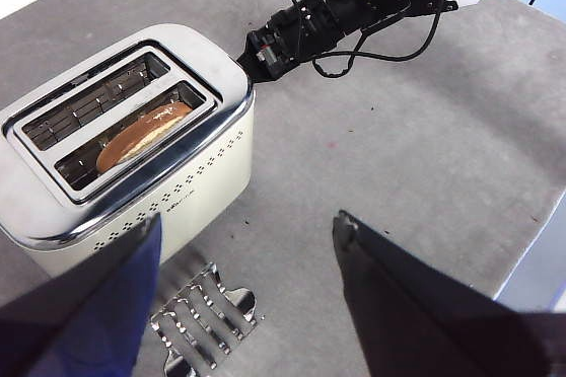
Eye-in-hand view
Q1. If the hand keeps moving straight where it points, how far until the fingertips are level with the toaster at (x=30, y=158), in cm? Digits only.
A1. 24.1

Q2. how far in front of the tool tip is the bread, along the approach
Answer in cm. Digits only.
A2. 27.8

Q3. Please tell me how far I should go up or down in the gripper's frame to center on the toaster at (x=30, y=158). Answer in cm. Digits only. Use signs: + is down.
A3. 8.3

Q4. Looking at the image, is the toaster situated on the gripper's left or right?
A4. left

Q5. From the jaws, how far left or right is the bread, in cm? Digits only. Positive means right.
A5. -8.3

